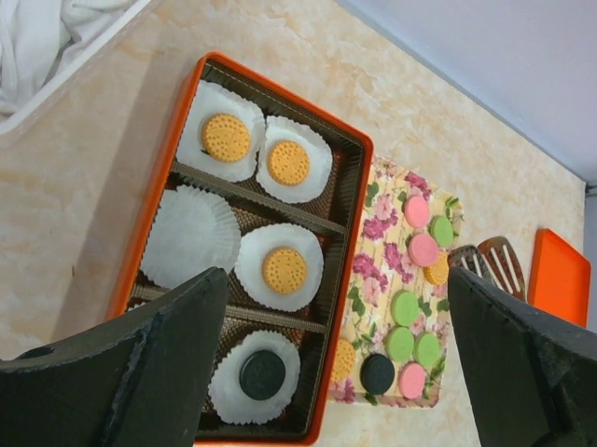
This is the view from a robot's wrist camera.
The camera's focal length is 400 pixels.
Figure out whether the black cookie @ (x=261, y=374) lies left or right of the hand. Left
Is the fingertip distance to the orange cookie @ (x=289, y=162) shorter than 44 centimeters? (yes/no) Yes
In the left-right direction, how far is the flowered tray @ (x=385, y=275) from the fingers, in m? Right 0.063 meters
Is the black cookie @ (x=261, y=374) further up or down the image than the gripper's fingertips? Down
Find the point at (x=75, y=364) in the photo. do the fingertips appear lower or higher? Higher
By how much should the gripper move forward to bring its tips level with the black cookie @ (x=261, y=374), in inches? About 2.3 inches
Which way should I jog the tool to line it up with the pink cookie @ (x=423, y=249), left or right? Right
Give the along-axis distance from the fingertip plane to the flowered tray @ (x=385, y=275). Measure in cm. About 19.9 centimeters
